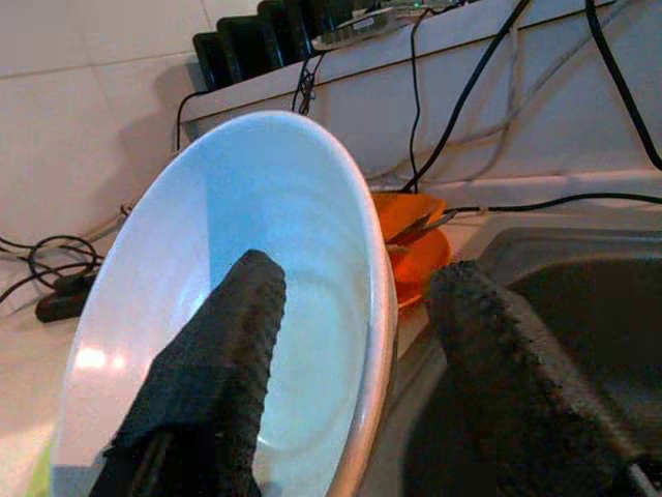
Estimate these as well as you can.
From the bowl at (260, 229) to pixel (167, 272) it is two inches.
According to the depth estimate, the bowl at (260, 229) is seven inches from the camera.
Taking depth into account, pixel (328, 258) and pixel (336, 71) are eighteen inches apart.
